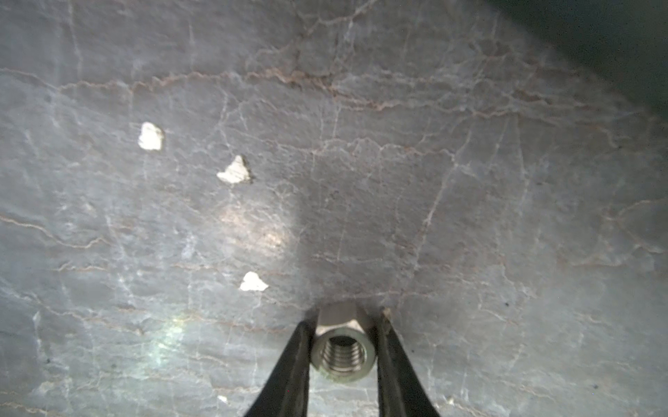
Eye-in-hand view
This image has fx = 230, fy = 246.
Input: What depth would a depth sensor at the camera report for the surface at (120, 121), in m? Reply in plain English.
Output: Estimated at 0.079 m.
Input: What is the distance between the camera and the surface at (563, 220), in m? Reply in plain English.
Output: Estimated at 0.085 m.
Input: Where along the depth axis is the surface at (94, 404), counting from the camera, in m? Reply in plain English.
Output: 0.110 m.
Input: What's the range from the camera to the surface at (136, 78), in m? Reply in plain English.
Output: Approximately 0.076 m.
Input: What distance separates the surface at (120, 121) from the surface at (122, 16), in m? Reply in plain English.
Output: Roughly 0.030 m.
